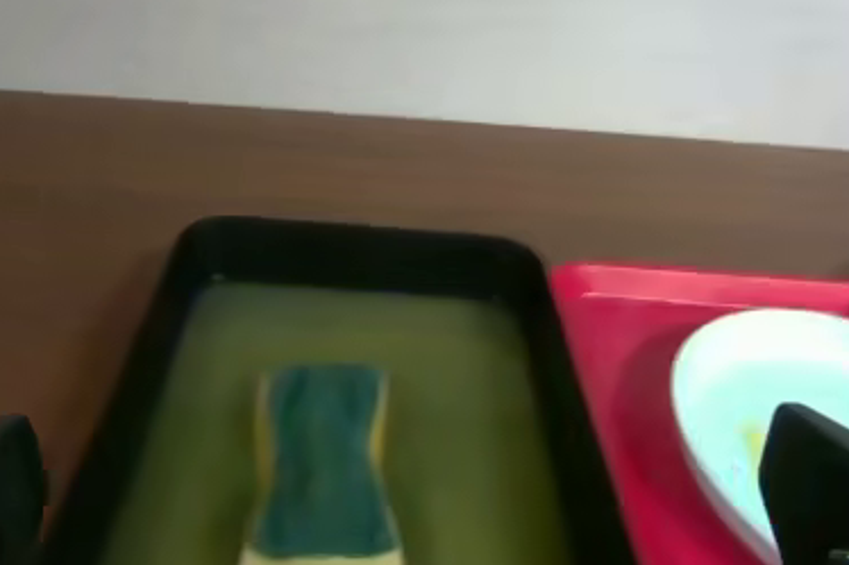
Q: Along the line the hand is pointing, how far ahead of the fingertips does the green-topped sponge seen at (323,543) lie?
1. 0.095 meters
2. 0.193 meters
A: 1
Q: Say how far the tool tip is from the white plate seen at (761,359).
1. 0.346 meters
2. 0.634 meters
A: 1
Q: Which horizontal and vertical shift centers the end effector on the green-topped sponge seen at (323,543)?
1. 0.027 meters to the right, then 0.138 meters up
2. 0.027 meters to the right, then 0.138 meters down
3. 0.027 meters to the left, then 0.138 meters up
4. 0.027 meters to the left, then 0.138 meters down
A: 4
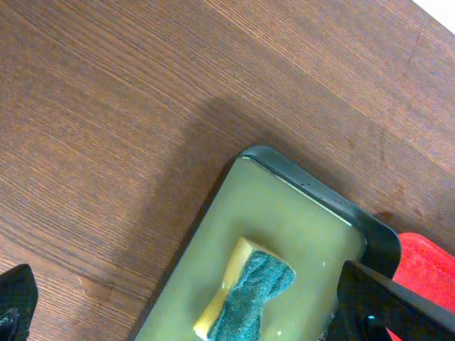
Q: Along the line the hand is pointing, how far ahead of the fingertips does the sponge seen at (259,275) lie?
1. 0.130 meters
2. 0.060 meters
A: 1
